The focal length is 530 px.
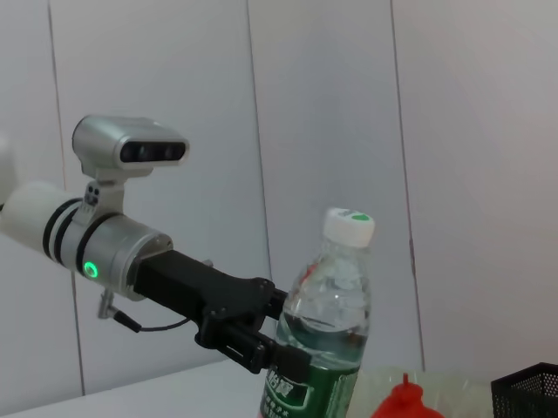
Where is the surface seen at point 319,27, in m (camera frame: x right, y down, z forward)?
(0.055, -0.293, 0.849)

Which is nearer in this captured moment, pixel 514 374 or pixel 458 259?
pixel 514 374

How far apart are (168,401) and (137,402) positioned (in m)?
0.048

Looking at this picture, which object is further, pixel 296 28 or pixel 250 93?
pixel 250 93

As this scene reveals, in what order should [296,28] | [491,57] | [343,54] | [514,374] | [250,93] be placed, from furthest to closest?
[250,93]
[296,28]
[343,54]
[491,57]
[514,374]

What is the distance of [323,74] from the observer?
84.9 centimetres

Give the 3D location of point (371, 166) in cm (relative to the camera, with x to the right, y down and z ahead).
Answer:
(12.6, -6.3, 76.6)

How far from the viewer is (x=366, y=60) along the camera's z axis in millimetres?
761

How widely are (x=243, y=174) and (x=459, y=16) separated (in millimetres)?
520

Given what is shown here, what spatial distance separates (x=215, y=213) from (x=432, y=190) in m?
0.453

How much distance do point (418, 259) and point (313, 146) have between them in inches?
11.24

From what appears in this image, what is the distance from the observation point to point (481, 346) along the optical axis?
629mm

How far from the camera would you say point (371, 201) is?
772 millimetres

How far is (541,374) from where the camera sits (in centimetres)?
45.6

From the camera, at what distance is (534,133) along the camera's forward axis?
0.552 m

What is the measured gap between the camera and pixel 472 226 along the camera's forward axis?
0.625m

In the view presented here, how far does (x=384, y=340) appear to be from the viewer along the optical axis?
2.537 feet

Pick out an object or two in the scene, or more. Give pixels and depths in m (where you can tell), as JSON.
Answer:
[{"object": "pen holder", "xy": [527, 400], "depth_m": 0.394}, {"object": "orange", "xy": [403, 403], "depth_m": 0.526}, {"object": "pale fruit plate", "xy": [453, 387], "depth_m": 0.603}, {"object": "bottle", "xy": [327, 331]}]
